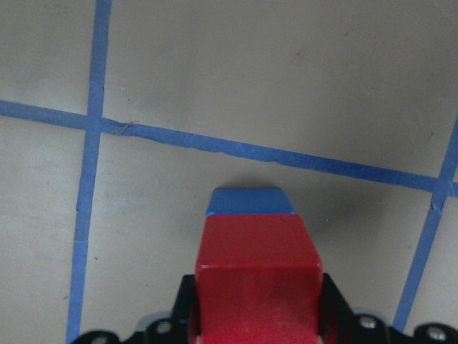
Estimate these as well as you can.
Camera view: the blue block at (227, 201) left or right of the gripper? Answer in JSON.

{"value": "left"}

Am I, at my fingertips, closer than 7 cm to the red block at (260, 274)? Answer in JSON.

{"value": true}

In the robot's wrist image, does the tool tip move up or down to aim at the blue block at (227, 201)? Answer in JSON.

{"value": "up"}

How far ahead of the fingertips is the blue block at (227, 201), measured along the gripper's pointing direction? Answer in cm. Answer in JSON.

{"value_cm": 4.4}

